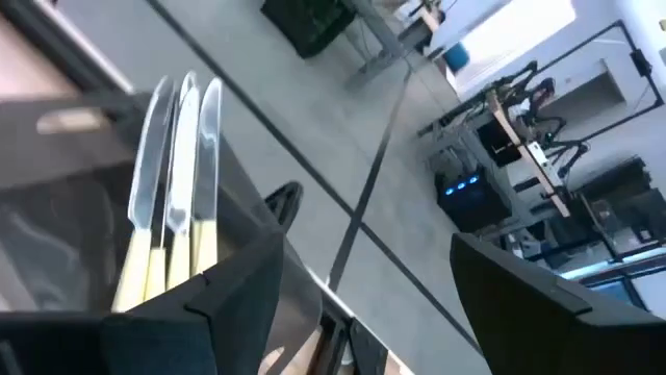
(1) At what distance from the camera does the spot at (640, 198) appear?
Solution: Approximately 299.7 cm.
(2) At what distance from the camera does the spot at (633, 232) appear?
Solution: Approximately 314.5 cm.
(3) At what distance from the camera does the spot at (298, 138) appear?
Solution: Approximately 201.8 cm.
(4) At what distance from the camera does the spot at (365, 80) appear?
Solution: Approximately 295.7 cm.
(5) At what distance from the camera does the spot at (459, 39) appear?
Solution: Approximately 405.7 cm.
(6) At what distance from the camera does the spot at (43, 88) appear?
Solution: Approximately 25.5 cm.
